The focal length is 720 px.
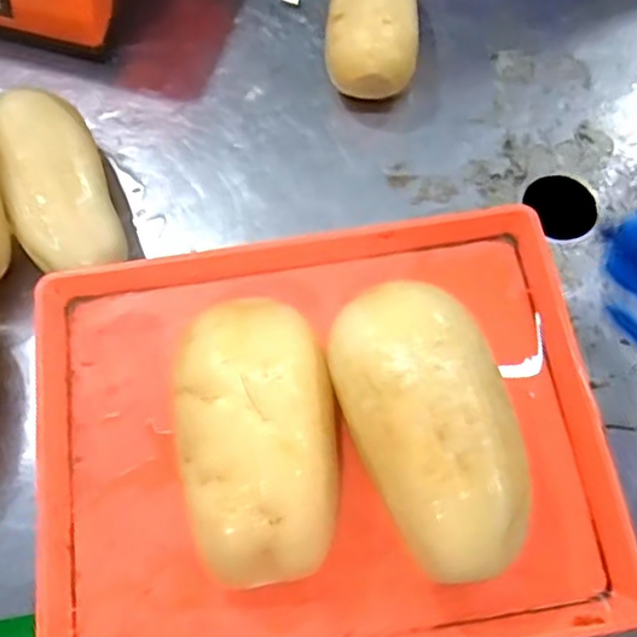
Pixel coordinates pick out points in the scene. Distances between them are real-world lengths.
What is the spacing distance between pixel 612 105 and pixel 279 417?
17.85 inches

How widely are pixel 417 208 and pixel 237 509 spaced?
33.0 cm

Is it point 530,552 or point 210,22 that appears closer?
point 530,552

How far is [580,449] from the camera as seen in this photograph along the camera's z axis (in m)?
0.380

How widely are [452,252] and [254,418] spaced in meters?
0.168

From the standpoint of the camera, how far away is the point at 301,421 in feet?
1.102

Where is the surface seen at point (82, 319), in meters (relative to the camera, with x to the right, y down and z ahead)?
(-0.138, 0.001, 0.423)

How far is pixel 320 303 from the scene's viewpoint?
16.75 inches

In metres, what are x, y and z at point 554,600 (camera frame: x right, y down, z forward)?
(0.118, 0.141, 0.357)

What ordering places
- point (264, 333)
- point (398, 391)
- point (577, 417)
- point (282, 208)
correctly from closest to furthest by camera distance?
1. point (398, 391)
2. point (264, 333)
3. point (577, 417)
4. point (282, 208)

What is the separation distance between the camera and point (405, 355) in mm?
323

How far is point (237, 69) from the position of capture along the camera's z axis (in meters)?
0.635

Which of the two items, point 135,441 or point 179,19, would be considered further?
point 179,19

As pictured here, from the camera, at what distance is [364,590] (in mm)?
363

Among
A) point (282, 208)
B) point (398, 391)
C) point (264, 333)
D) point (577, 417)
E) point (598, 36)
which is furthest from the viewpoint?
point (598, 36)

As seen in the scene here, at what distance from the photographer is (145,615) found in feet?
1.196

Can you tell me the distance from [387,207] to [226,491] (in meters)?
0.320

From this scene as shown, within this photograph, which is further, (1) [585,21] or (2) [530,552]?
(1) [585,21]

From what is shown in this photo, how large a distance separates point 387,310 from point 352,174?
11.01 inches

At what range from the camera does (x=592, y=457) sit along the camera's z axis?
375 mm

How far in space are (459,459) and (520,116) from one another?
0.396 meters

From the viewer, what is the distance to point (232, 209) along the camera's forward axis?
1.914 ft

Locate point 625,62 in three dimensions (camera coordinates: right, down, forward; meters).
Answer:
(0.271, -0.226, 0.630)
